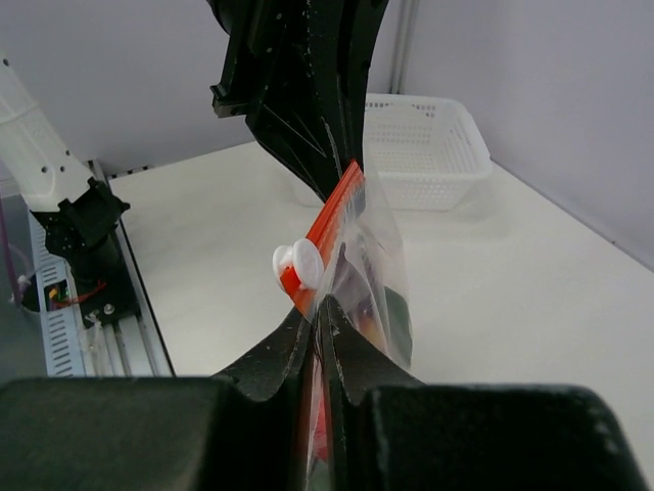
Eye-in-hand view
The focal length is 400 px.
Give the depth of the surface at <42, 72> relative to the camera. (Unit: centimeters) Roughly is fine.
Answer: 64 centimeters
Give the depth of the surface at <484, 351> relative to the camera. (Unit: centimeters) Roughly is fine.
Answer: 52 centimeters
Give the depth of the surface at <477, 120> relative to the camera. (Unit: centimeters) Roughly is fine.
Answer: 86 centimeters
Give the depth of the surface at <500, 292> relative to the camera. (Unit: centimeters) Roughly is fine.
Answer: 59 centimeters
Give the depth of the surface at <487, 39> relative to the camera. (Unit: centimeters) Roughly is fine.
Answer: 76 centimeters
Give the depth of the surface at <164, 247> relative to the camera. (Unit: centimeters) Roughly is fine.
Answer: 63 centimeters
